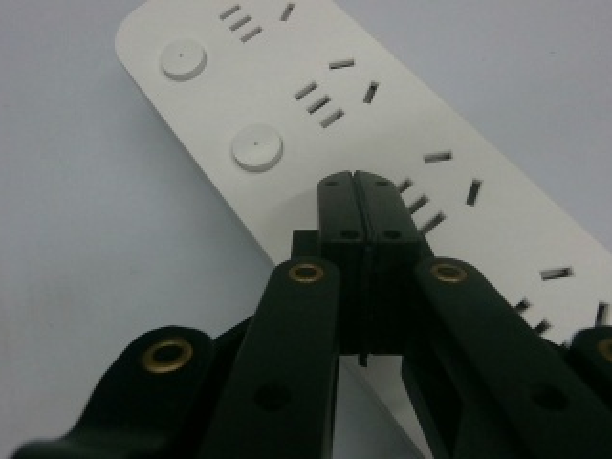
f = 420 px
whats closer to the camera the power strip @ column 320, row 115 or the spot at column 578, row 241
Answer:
Closer: the spot at column 578, row 241
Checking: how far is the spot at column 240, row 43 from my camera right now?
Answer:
Roughly 5 in.
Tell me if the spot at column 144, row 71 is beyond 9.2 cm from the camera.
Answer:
yes
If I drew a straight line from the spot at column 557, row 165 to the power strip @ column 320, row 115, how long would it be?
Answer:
roughly 3 in
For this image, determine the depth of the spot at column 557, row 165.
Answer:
It's about 6 in away.
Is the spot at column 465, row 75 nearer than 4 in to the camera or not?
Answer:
no
